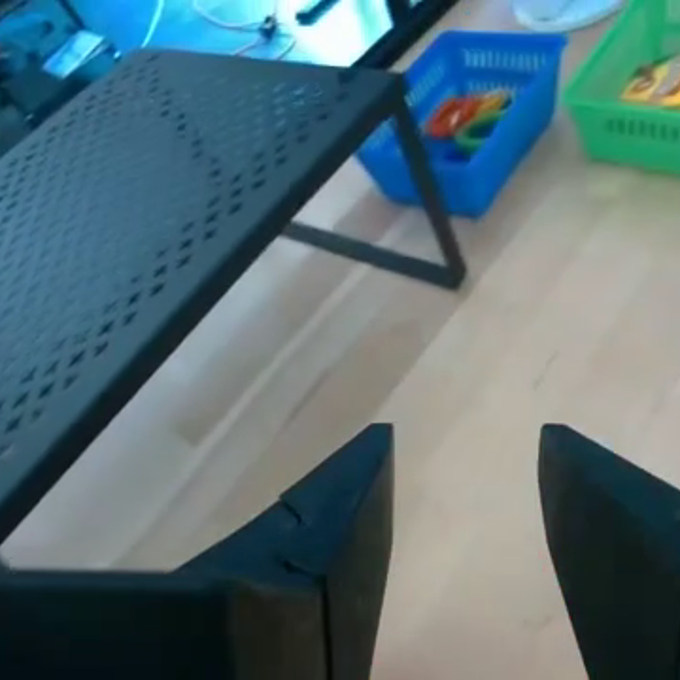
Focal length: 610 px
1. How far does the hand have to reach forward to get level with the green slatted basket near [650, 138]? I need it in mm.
Approx. 321 mm.
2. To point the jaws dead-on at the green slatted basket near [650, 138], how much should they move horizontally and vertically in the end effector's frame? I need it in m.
It's 0.146 m right and 0.047 m up in the gripper's frame.
